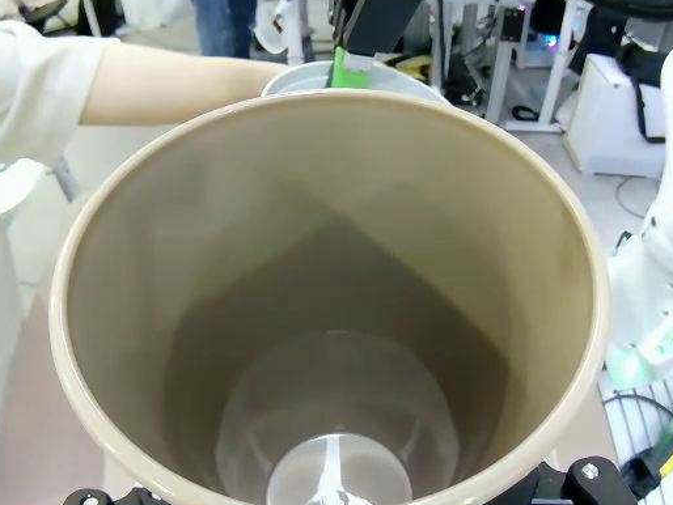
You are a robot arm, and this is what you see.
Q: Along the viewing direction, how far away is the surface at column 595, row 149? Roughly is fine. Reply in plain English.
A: The surface at column 595, row 149 has a depth from the camera of 6 feet.
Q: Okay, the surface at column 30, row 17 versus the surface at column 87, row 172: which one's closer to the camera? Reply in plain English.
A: Of the surface at column 87, row 172 and the surface at column 30, row 17, the one nearer the lens is the surface at column 87, row 172.
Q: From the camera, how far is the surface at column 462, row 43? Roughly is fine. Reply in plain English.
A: Seen from the camera, the surface at column 462, row 43 lies at a depth of 7 feet.
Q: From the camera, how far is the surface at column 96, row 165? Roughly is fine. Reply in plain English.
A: The distance from the camera to the surface at column 96, row 165 is 7 feet.
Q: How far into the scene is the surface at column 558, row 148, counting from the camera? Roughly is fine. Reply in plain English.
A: From the viewpoint of this photo, the surface at column 558, row 148 is 7 feet away.
